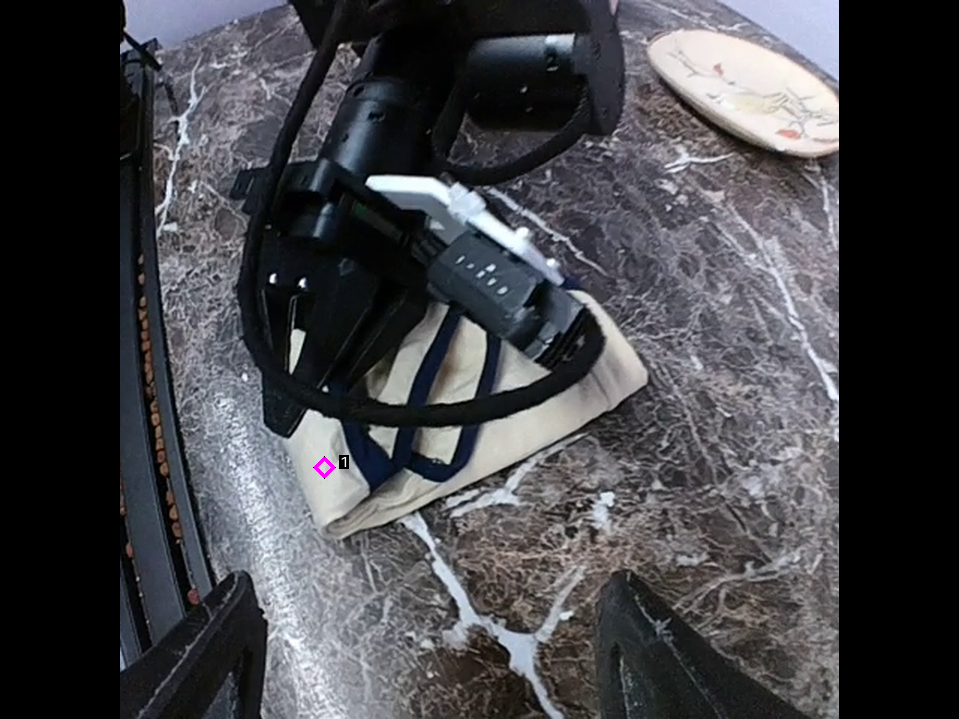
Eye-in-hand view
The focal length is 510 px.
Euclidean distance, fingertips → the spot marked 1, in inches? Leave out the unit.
4.3
